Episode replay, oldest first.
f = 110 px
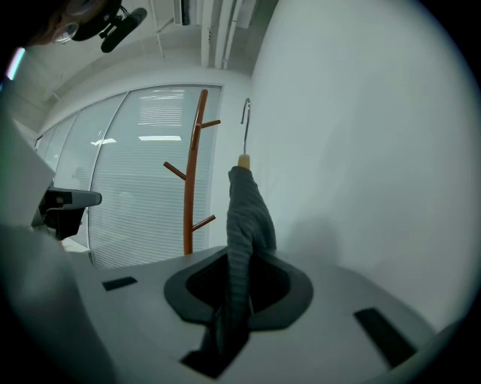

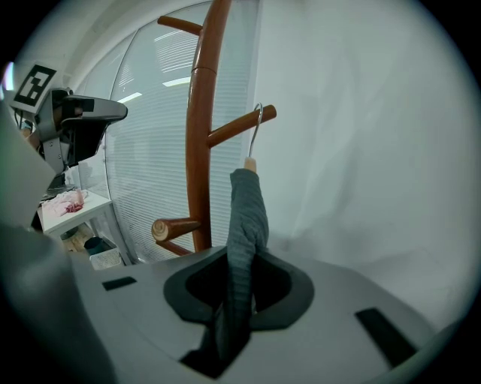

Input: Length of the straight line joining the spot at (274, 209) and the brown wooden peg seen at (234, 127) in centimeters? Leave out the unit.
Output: 43.9
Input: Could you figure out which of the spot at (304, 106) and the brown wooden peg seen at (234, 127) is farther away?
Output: spot at (304, 106)
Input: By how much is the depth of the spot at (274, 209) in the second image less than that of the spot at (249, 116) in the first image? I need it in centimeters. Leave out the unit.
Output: 28.1
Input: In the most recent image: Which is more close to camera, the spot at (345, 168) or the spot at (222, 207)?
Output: spot at (345, 168)
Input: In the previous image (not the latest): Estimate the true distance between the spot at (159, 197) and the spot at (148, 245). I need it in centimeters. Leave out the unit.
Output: 32.8
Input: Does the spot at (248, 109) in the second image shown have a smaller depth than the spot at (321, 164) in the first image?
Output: no
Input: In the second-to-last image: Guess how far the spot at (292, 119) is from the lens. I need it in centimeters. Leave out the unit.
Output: 36.0
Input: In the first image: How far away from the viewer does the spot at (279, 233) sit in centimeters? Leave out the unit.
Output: 40.5
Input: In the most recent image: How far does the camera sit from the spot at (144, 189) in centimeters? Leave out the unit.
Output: 54.7
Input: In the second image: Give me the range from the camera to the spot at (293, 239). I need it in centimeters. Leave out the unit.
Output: 50.4
